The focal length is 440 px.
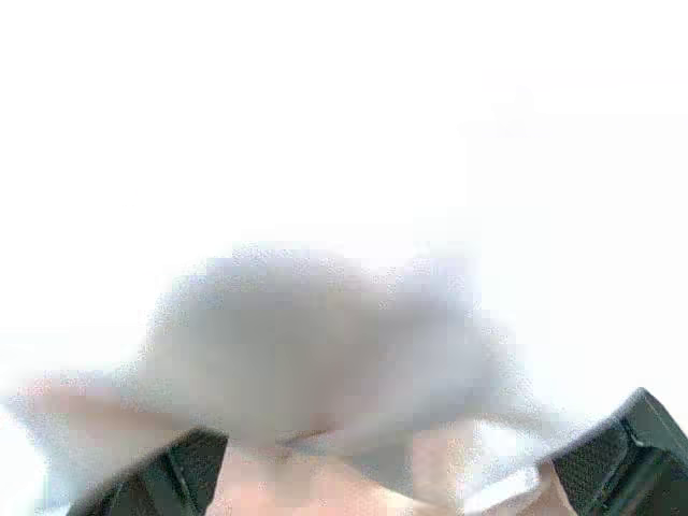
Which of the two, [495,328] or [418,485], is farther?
[418,485]

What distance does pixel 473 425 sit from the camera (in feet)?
0.223

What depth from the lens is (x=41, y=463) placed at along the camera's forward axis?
6.3cm

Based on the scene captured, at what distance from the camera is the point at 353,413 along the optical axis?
0.067 metres

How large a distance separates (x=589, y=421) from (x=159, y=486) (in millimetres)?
66

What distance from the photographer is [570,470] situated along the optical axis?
2.90 inches

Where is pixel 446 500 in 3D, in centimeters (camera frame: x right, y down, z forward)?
(1.9, 4.4, 7.8)

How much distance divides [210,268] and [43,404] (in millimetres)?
31

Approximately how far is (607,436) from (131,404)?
71 millimetres

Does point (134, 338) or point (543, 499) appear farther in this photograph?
point (543, 499)

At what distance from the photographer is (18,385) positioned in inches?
2.32

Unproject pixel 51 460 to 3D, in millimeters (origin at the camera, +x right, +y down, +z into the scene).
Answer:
(-42, 30, 63)

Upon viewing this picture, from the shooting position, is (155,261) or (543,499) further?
(543,499)

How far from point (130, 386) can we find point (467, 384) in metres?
0.047

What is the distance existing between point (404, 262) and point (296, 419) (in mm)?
31

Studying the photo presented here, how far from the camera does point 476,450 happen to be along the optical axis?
0.072m

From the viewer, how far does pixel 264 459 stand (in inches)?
4.04

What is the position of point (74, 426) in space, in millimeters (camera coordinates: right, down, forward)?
(-38, 24, 62)

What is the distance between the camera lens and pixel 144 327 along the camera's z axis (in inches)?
2.31

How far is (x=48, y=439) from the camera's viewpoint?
62 millimetres
